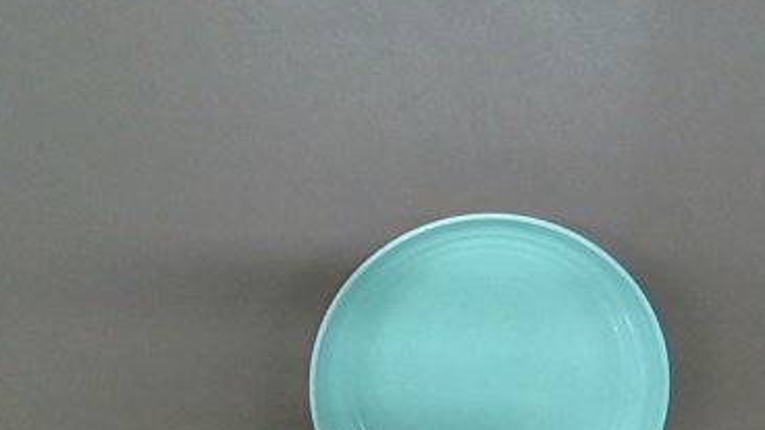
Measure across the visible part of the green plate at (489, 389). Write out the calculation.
Actual span ≈ 19.9 cm
Opposite edges: (310, 384), (670, 384)
Apparent span = 670 − 310 = 360 px
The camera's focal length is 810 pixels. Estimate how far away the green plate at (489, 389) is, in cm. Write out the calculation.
Distance from the camera = focal length × actual span ÷ apparent span = 810 × 19.9 ÷ 360 = 44.8 cm
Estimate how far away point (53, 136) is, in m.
0.434
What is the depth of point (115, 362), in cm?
46.3
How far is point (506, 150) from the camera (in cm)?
44.0
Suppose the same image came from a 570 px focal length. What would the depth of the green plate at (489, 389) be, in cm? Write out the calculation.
Distance from the camera = focal length × actual span ÷ apparent span = 570 × 19.9 ÷ 360 = 31.5 cm
